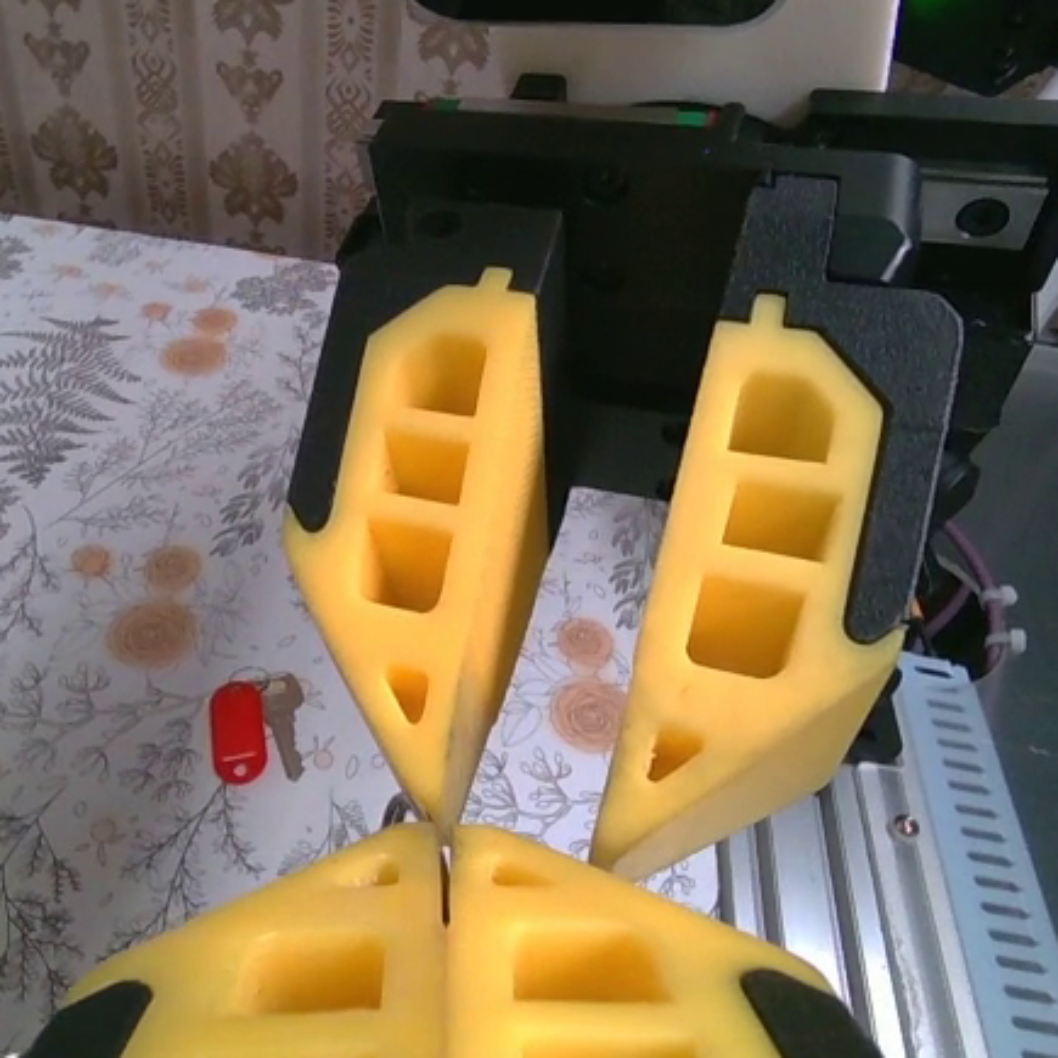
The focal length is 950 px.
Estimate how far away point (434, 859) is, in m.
0.08
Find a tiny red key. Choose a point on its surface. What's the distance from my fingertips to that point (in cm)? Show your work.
Where the fingertips would meet: at (444, 871), depth ~ 9.4 cm
Tiny red key: at (237, 716), depth ~ 40.0 cm
Ahead = object depth - fingertip depth = 40.0 - 9.4 = 30.6 cm
Right of the fingertips ~ -8.2 cm
Down from the fingertips ~ 4.7 cm
Total distance = sqrt(ahead**2 + right**2 + down**2) = sqrt(30.6**2 + (-8.2)**2 + 4.7**2) = 32.0 cm
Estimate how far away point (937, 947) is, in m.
0.36
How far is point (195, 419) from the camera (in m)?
0.54
